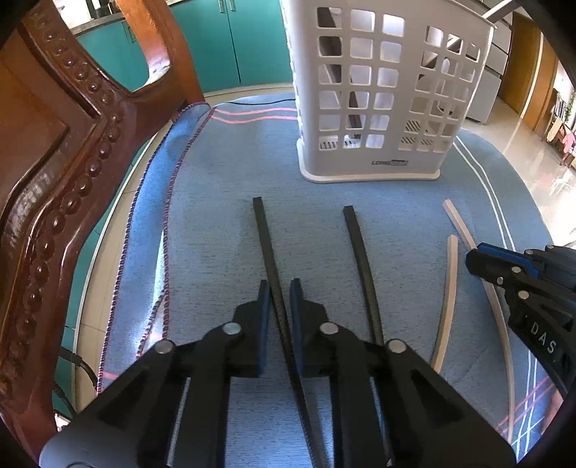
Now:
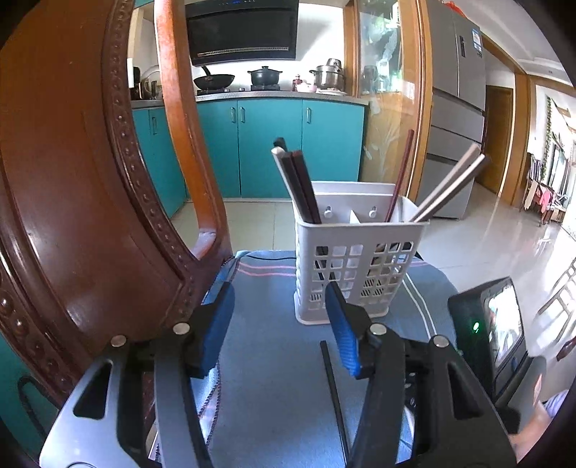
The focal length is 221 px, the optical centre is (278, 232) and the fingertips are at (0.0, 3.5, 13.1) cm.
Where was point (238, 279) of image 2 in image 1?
[211, 126]
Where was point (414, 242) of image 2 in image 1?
[482, 50]
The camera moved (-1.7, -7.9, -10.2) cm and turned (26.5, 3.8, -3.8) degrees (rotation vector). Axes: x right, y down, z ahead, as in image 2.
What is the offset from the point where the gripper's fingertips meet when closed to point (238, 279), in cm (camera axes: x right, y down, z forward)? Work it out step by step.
In image 1: (211, 126)
Lens distortion: too large to triangulate
Depth ≈ 31.5 cm
Right of the camera ≈ -5.8 cm
Down from the camera ≈ 6.9 cm
Offset = (right, down, depth) - fingertips = (-5.8, 6.9, 31.5) - (0.0, 3.5, 13.1) = (-5.8, 3.4, 18.4) cm
Between the fingers? no
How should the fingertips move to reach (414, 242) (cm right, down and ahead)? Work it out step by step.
In image 1: (482, 50)
Lens distortion: too large to triangulate
Depth ≈ 21.0 cm
Right of the camera ≈ 15.0 cm
Down from the camera ≈ 1.1 cm
Offset = (right, down, depth) - fingertips = (15.0, 1.1, 21.0) - (0.0, 3.5, 13.1) = (15.0, -2.4, 7.9) cm
Between the fingers? no
